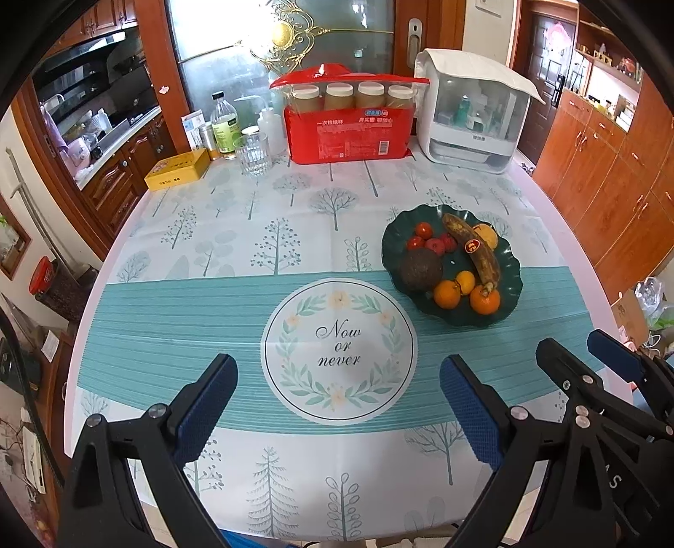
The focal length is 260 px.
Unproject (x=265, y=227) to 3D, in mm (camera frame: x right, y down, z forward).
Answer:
(-127, -106, 453)

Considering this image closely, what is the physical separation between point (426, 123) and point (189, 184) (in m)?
0.61

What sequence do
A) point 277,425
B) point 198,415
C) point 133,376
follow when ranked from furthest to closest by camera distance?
1. point 133,376
2. point 277,425
3. point 198,415

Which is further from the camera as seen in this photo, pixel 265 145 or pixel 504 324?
pixel 265 145

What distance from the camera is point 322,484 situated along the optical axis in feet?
0.76

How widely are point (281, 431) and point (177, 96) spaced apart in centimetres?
85.4

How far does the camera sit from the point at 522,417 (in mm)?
61

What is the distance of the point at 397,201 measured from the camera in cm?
48.2

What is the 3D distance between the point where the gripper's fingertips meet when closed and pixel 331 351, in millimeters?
200

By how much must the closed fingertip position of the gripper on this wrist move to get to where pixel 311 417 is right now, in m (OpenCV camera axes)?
(-0.028, 0.121, 0.148)

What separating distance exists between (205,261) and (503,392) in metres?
0.51

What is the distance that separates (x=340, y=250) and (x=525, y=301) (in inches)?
12.93

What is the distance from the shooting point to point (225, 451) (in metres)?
0.25

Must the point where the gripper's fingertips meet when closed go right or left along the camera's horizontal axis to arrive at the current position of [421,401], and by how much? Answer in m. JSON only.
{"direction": "right", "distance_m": 0.106}

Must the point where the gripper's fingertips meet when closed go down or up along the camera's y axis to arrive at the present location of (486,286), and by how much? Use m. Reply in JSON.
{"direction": "up", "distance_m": 0.034}

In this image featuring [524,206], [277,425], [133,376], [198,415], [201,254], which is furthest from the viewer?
[524,206]

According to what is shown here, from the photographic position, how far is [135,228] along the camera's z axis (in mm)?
489

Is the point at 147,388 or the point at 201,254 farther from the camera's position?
the point at 201,254

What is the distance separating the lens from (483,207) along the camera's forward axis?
475 millimetres

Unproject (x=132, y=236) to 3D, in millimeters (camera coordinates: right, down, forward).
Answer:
(-488, -119, 473)

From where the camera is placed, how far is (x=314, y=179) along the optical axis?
53.2 cm

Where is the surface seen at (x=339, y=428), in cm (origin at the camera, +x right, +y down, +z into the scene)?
(0.5, 16.6, 27.1)

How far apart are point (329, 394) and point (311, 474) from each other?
10.3cm

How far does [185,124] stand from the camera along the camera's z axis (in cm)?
55.6

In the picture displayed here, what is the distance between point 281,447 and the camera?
25.8 centimetres

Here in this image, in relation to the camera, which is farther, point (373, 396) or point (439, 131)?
point (439, 131)

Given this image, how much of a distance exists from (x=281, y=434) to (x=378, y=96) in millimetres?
611
